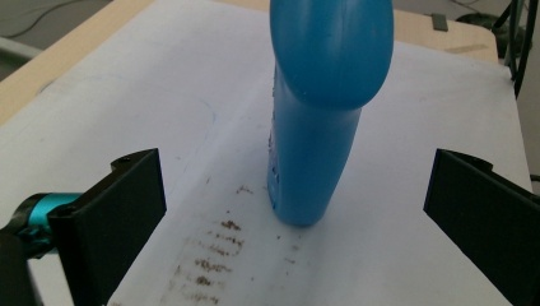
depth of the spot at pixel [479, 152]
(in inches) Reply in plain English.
The depth is 10.8 inches.

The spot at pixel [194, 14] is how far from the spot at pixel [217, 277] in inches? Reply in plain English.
The distance is about 14.3 inches.

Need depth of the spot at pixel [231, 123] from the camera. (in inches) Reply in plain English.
Approximately 11.4 inches.

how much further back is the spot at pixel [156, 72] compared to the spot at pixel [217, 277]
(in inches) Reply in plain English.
5.1 inches farther.

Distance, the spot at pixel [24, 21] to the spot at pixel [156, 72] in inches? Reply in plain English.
Somewhere around 70.4 inches.

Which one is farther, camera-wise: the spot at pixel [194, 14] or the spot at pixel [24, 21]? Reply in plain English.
The spot at pixel [24, 21] is farther.

